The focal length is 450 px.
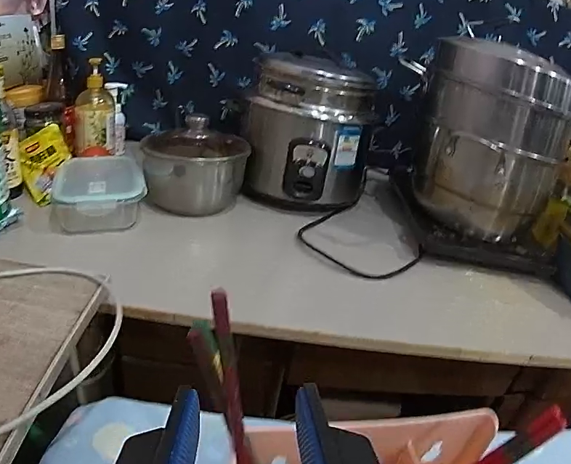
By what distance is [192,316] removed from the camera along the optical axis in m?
0.506

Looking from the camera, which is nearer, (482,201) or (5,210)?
(5,210)

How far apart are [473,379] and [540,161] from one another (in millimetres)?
379

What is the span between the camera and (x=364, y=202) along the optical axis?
0.901 meters

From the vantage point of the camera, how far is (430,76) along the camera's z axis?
0.705 metres

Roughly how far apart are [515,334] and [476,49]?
42.8cm

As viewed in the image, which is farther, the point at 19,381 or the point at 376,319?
the point at 376,319

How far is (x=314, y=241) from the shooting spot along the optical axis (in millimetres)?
714

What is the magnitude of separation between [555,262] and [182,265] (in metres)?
0.658

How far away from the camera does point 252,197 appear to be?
82.4 cm

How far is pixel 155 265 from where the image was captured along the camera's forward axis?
0.587 meters

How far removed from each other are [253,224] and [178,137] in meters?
0.192

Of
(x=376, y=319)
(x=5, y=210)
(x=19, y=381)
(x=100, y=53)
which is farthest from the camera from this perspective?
(x=100, y=53)

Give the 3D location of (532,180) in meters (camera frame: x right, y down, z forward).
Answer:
(0.404, -0.093, 0.648)

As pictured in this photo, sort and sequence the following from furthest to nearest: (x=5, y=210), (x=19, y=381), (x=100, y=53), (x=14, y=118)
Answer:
(x=100, y=53) → (x=14, y=118) → (x=5, y=210) → (x=19, y=381)

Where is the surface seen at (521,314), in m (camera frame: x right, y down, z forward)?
(0.371, 0.118, 0.619)

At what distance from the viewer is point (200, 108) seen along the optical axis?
1025 millimetres

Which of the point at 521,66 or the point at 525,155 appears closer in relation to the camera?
the point at 521,66

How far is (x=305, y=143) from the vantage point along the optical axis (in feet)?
2.389

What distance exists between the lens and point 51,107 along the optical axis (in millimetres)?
736

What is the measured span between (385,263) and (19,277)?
522 millimetres

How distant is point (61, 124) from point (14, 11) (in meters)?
0.351

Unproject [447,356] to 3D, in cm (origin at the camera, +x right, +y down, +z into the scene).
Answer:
(20.7, 15.3, 52.5)
